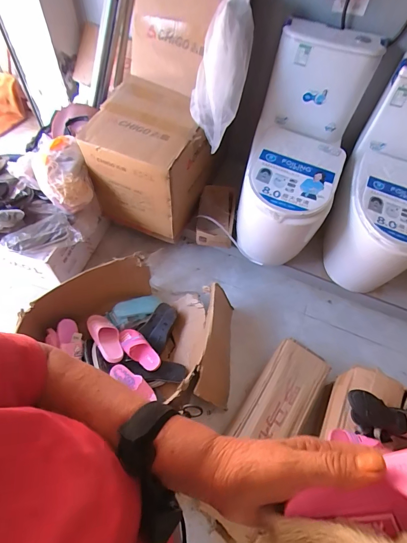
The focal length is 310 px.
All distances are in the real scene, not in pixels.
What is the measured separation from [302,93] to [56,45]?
1.02 metres

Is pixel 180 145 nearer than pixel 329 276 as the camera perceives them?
Yes

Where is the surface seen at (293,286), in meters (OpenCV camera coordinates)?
(0.464, 0.077, 1.596)

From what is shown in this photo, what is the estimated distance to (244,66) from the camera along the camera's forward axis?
4.070ft

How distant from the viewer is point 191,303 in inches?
54.22

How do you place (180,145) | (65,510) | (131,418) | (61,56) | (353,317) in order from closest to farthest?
(65,510) < (131,418) < (180,145) < (61,56) < (353,317)

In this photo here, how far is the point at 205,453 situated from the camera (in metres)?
0.24

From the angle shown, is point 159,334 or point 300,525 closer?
point 300,525

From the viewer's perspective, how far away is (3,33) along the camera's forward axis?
4.091ft

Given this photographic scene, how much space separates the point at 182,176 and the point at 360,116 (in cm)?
89.5

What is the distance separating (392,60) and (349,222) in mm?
713

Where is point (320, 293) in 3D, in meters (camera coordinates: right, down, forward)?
(0.598, 0.111, 1.574)

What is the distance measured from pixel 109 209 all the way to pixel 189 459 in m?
1.37

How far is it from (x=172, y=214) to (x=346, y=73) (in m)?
0.89

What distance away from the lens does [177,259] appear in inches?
63.11

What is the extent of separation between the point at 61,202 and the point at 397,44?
4.806 ft

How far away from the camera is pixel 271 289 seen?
5.092ft

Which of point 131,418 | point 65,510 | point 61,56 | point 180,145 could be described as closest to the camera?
point 65,510

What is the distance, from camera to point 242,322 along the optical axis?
1.55 m

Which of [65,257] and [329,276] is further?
[329,276]

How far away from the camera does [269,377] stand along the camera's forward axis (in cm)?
119.6

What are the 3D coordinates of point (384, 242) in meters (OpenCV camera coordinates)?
(0.645, -0.104, 1.104)

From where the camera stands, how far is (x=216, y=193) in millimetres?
1598
